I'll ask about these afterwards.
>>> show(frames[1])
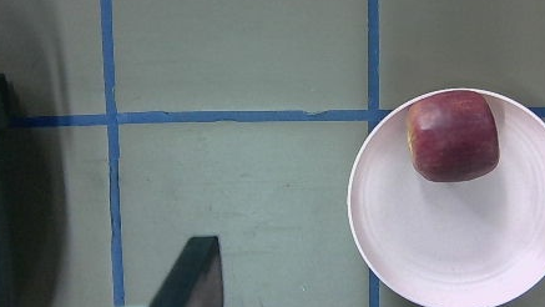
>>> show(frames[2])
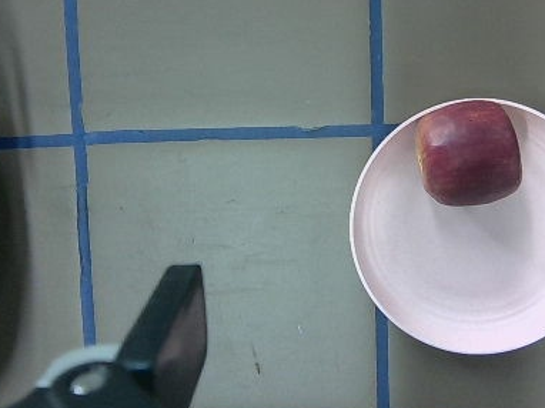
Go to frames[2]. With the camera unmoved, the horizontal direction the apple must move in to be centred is left.
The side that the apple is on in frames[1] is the right.
